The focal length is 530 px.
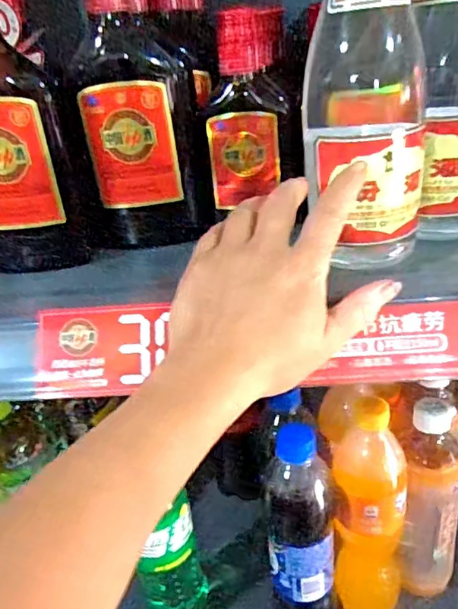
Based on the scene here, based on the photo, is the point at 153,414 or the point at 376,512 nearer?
the point at 153,414

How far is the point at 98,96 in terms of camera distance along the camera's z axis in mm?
366

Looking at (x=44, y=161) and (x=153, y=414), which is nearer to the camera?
(x=153, y=414)

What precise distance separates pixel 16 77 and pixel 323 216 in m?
0.222

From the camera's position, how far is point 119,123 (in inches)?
14.75

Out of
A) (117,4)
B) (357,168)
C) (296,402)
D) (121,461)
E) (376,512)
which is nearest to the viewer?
(121,461)

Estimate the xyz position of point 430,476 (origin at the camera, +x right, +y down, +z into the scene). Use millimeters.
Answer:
(176, 151, 453)

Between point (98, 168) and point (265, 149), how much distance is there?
12.4cm

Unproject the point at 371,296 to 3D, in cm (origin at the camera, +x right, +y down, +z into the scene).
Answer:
(7.7, -0.4, 28.3)

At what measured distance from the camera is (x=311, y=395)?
0.520m

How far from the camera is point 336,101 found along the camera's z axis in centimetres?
31.0

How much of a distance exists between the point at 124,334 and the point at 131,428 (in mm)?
78

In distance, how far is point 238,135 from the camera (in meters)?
0.393

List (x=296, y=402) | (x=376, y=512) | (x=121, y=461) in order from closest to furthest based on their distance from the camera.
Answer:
1. (x=121, y=461)
2. (x=376, y=512)
3. (x=296, y=402)

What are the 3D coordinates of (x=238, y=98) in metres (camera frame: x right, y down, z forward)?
(0.008, -0.154, 0.396)

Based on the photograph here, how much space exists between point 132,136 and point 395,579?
1.520 feet

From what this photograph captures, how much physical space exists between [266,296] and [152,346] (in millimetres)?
78

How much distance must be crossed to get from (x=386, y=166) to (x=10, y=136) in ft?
0.804

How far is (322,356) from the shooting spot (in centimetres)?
27.2

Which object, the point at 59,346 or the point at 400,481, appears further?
the point at 400,481

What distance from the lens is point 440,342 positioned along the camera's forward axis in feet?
0.937

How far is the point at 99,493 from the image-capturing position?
231 mm

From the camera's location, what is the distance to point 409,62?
306 mm
